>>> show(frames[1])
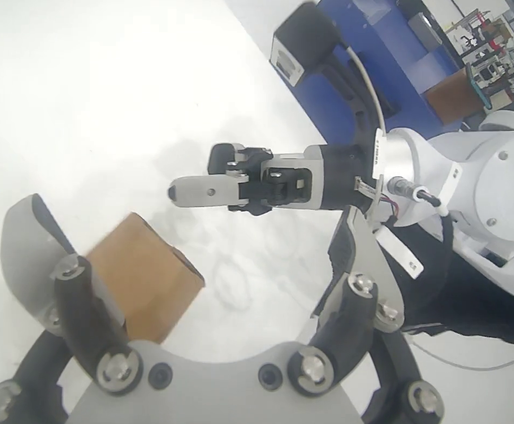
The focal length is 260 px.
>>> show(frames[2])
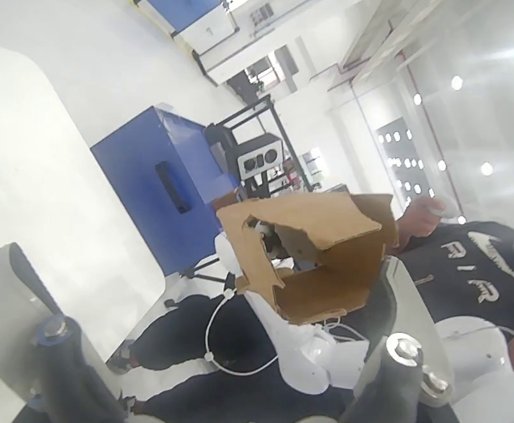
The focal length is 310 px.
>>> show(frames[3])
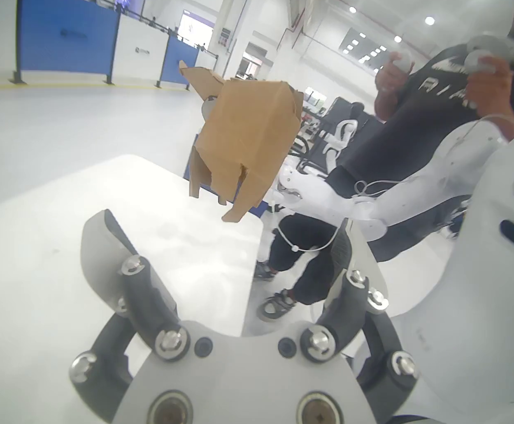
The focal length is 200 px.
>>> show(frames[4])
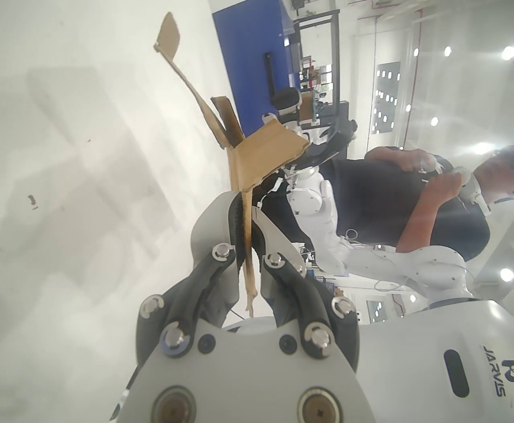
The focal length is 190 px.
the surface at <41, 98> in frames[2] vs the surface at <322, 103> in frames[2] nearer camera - the surface at <41, 98> in frames[2]
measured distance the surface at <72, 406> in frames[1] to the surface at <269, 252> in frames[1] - 26.6 centimetres
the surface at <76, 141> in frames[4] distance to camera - 17.3 centimetres
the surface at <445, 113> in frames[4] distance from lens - 441.2 centimetres
